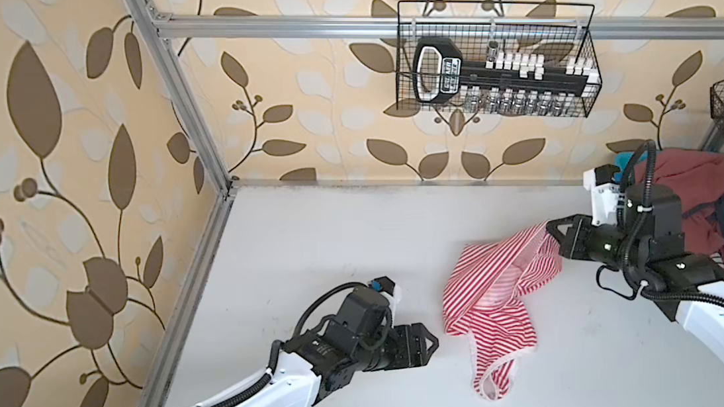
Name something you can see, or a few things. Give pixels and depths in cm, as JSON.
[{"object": "black tool with vials", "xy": [499, 79], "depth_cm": 85.1}]
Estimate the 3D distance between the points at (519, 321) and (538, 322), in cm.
5.9
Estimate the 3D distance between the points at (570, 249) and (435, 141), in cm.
54.5
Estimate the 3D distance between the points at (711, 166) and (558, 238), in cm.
55.1
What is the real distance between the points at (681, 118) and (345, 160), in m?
0.793
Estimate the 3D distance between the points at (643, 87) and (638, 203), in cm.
55.7
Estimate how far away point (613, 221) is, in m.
0.730
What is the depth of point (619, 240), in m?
0.685
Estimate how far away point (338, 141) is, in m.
1.167
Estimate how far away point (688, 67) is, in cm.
101.4
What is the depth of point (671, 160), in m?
1.092
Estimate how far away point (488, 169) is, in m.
1.243
